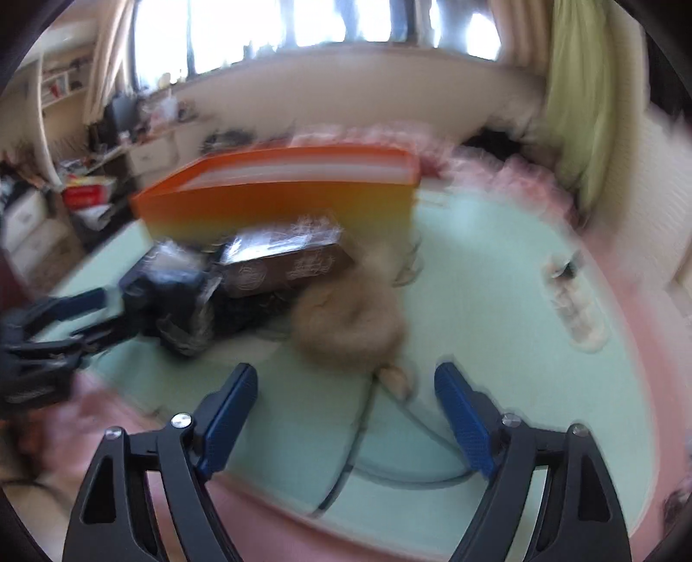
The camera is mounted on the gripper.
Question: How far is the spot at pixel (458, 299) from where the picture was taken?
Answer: 16.2cm

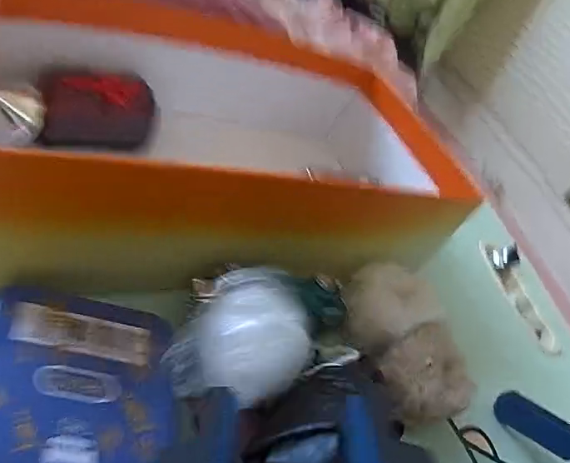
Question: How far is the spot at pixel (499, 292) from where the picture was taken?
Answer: 35.4cm

